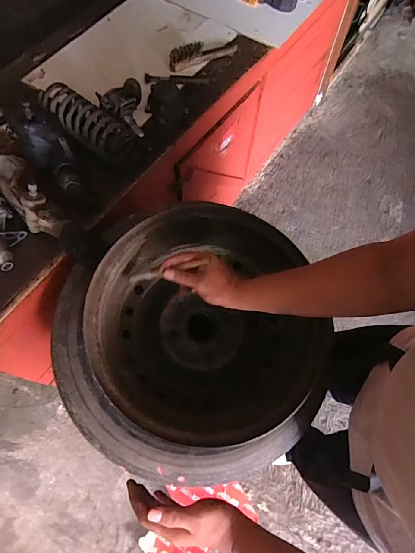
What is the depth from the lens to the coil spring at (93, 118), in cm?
81.6
